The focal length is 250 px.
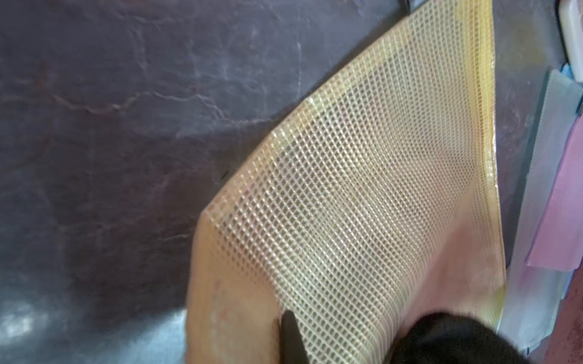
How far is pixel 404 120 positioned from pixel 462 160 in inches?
2.88

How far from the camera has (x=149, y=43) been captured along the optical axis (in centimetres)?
7.2

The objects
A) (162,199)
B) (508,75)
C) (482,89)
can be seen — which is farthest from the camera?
(508,75)

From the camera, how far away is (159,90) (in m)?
0.075

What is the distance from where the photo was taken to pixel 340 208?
0.384ft

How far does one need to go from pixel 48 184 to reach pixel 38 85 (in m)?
0.024

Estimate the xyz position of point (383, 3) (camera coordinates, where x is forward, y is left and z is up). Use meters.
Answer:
(0.116, -0.042, 0.077)

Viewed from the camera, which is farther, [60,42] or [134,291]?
[134,291]

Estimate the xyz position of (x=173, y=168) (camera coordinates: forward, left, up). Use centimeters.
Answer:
(8.2, 4.0, 0.4)

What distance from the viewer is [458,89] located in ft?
0.513

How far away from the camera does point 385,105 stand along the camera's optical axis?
0.123 metres

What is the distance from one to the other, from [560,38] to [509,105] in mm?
105

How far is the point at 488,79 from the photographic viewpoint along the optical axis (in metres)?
0.176

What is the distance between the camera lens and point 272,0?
0.089m

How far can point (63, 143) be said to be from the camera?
2.57 inches

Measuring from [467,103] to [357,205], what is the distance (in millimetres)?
109

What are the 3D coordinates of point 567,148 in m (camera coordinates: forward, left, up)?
(0.319, -0.339, 0.039)

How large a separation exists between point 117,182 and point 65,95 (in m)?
0.025

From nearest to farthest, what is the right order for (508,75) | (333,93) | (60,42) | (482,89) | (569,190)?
(60,42)
(333,93)
(482,89)
(508,75)
(569,190)

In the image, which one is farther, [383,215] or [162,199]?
[383,215]

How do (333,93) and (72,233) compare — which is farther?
(333,93)

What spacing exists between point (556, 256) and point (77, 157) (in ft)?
1.905

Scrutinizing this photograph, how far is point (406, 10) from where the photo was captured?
0.123 m
